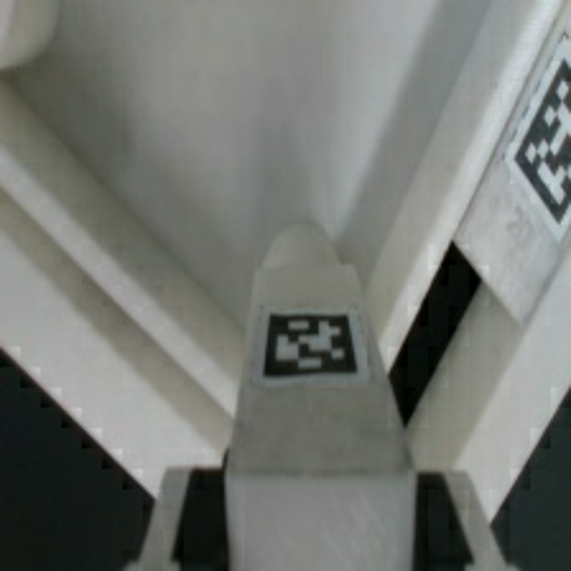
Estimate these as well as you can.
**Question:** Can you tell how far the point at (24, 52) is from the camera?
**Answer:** 120 mm

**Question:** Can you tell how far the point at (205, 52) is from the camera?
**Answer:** 134 mm

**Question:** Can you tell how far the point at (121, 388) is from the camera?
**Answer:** 133 mm

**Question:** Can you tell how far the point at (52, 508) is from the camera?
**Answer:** 169 mm

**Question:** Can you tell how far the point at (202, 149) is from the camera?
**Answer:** 139 mm

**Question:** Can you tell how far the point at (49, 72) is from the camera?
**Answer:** 134 mm

